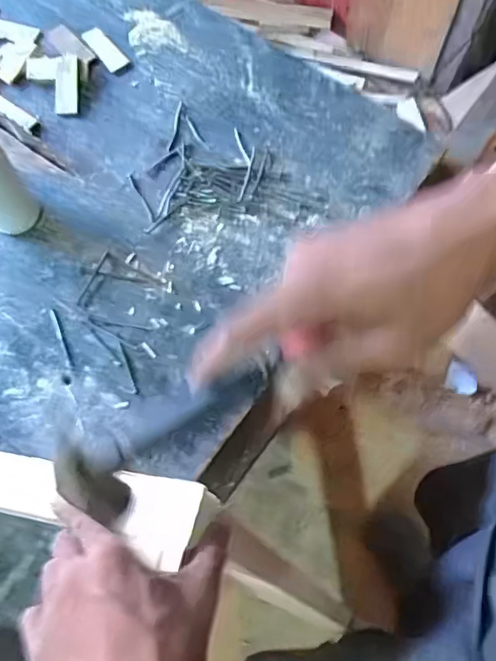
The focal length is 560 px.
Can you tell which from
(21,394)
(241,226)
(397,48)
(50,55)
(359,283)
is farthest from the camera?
(397,48)

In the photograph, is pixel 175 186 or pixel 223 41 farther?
pixel 223 41

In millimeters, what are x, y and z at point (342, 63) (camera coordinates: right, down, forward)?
(251, -711, 1495)

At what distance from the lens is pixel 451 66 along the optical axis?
1.396 metres

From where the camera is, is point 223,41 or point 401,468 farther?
point 401,468

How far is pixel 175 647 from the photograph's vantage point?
29.8 cm

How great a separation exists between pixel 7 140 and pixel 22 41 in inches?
5.96

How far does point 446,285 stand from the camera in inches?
10.37

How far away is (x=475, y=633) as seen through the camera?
18.33 inches

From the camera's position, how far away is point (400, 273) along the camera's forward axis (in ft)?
0.842

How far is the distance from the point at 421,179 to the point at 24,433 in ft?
1.702

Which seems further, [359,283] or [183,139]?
[183,139]

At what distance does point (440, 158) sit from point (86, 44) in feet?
1.522

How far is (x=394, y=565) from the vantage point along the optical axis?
50.91 inches

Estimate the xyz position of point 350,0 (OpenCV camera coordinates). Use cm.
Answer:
(27.0, -86.8, 147.8)

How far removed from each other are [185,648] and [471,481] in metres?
0.574

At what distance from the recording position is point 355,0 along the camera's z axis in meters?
1.462

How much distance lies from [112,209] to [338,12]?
124.7cm

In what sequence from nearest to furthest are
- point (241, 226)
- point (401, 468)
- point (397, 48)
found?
1. point (241, 226)
2. point (401, 468)
3. point (397, 48)

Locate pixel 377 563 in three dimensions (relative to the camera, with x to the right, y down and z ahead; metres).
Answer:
(0.297, 0.537, 1.295)

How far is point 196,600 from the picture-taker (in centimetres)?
32.4

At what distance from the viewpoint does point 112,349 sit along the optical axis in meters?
0.586

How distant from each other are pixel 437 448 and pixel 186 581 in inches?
42.48
